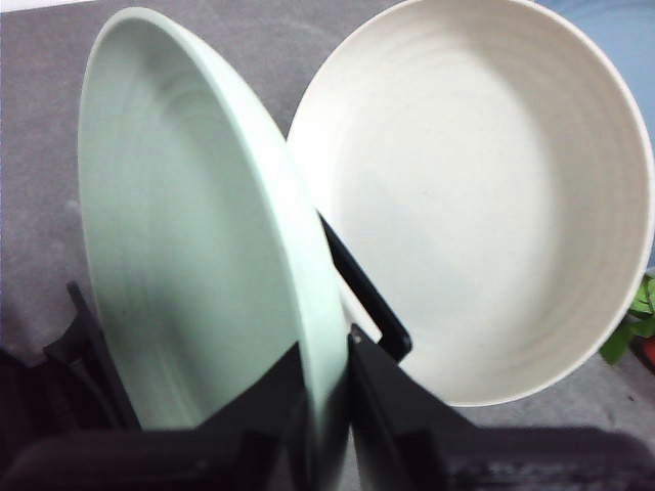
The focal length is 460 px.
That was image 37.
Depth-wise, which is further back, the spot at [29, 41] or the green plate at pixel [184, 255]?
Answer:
That would be the spot at [29, 41].
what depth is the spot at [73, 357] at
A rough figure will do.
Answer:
About 26 cm.
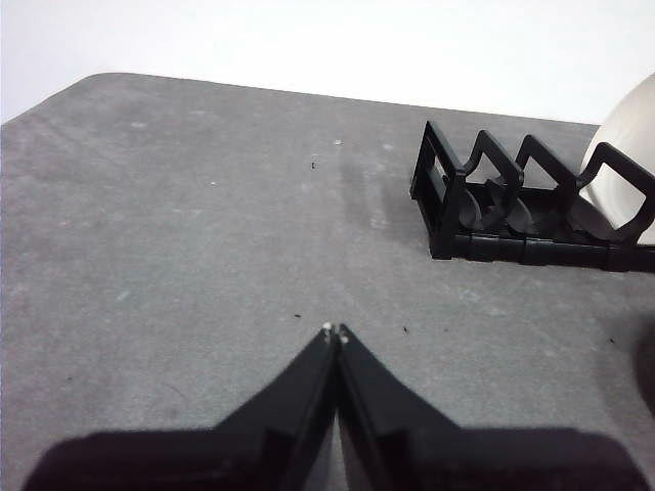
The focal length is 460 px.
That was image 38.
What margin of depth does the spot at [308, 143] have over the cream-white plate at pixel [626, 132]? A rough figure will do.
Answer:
Depth difference is 9 cm.
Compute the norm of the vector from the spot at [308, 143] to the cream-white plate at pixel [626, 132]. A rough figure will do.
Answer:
I'd say 34 cm.
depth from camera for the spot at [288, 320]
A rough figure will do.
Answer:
31 cm or so.
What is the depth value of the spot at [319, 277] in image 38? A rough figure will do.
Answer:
Roughly 35 cm.
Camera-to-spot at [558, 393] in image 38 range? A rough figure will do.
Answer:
Roughly 28 cm.
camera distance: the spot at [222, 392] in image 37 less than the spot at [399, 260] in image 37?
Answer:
yes
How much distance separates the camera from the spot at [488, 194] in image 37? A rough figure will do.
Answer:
23 cm.
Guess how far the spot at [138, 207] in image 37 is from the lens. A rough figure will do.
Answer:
It's 22 cm away.
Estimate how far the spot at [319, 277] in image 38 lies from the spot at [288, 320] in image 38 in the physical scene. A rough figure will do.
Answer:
5 cm
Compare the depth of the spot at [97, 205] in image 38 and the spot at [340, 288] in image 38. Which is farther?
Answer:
It's the spot at [97, 205] in image 38.
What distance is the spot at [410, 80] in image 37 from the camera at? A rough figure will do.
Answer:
Estimated at 25 cm.
